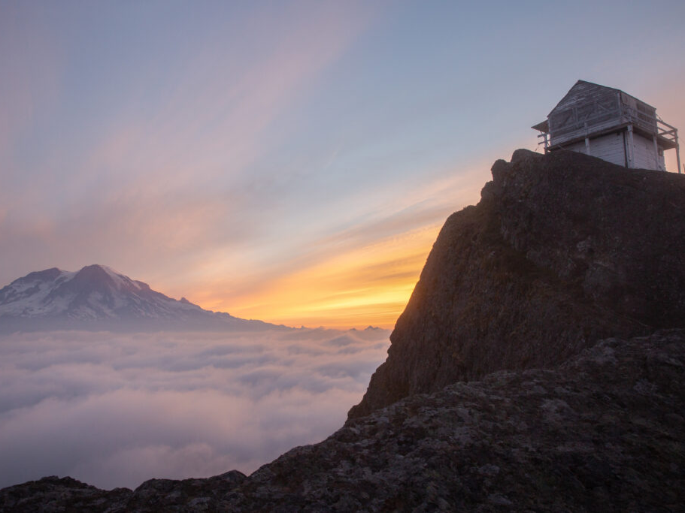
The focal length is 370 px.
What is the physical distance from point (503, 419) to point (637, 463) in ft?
7.10

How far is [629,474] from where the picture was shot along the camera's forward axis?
636 cm

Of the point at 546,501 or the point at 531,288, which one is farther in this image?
the point at 531,288

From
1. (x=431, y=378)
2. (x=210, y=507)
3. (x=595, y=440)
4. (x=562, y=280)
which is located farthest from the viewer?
(x=431, y=378)

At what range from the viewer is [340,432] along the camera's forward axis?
759 centimetres

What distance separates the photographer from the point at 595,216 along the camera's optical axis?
73.7 ft

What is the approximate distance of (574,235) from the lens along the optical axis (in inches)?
881

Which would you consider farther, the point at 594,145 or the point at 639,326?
the point at 594,145

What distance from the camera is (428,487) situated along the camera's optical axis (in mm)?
5913

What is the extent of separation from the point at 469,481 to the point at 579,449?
2.43 m

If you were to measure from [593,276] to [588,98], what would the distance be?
28.7 m

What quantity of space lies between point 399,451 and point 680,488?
4.46 m

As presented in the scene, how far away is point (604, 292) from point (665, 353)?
31.2 ft

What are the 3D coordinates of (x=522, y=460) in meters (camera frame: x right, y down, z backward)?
(3.14, 3.57, -6.54)

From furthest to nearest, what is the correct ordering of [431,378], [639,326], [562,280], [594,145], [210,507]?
[594,145] > [431,378] > [562,280] > [639,326] > [210,507]

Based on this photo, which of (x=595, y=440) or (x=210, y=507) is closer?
(x=210, y=507)

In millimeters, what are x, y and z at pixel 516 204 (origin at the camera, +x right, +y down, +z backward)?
(12451, -3694, -26824)

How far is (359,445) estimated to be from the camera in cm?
721

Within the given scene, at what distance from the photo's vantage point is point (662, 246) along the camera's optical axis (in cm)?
1925

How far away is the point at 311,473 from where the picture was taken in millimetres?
6392

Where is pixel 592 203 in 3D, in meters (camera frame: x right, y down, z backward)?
(15.35, -3.27, -23.23)

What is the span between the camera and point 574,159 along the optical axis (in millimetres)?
27065

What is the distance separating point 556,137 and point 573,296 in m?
28.4
